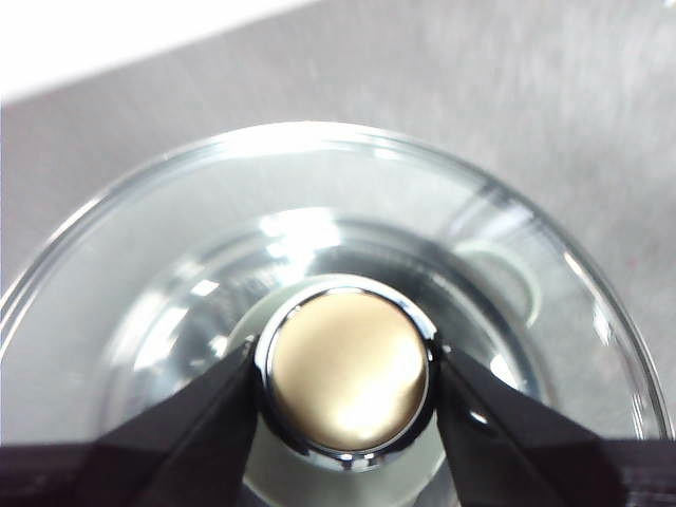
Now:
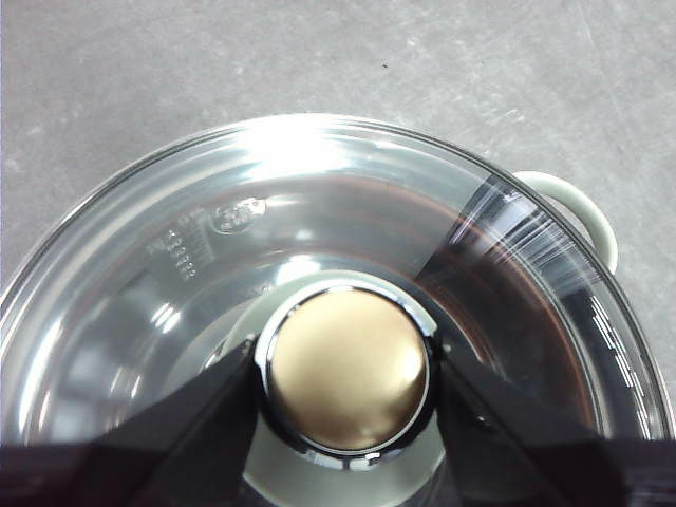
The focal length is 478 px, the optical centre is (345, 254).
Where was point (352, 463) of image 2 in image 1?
moved
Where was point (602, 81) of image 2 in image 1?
[553, 175]
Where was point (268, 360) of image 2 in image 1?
moved
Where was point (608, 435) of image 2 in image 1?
on the gripper
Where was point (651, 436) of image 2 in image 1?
on the gripper
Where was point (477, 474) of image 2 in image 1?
on the gripper
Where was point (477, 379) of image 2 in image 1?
on the gripper
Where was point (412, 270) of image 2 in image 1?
hidden
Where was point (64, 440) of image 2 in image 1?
on the gripper
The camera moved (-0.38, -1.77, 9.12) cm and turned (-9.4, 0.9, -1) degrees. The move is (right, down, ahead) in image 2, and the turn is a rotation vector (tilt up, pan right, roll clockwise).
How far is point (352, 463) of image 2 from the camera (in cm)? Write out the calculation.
In image 1: it moved, so can't triangulate
Estimated depth ≈ 12.5 cm
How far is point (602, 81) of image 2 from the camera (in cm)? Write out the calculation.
In image 1: (553, 175)
Lens distortion: small
With the camera's turn undone = (553, 175) rotated by (9.4, -0.9, 1) degrees = (555, 96)
Parallax in x = 555 − 602 = -47 px
Pixels from centre = 555 − 345 = 210 px
Depth = (focal length × move right − pixels from centre × move ahead) / parallax = (478 × (-0.38) − 210 × 9.12) / (-47) = (-181.64 − 1915.2) / (-47) = -2096.84 / (-47) = 44.6 cm
